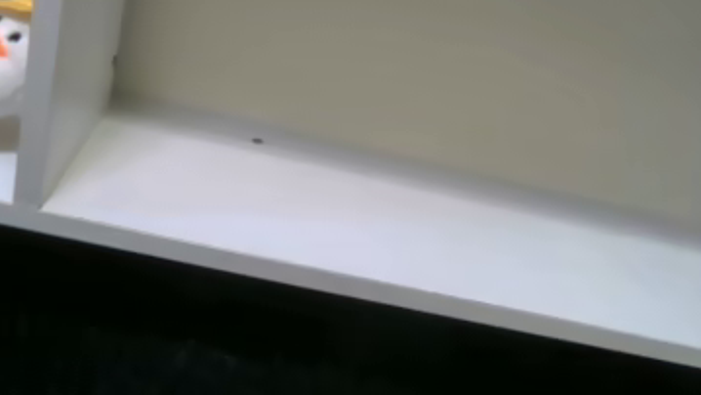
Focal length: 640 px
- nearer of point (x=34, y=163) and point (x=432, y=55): Point (x=34, y=163)
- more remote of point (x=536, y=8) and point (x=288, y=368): Point (x=536, y=8)
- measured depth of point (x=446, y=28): 0.467 m
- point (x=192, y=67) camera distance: 0.453 m
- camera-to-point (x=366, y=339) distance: 0.423 m
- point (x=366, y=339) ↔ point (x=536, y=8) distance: 0.255 m
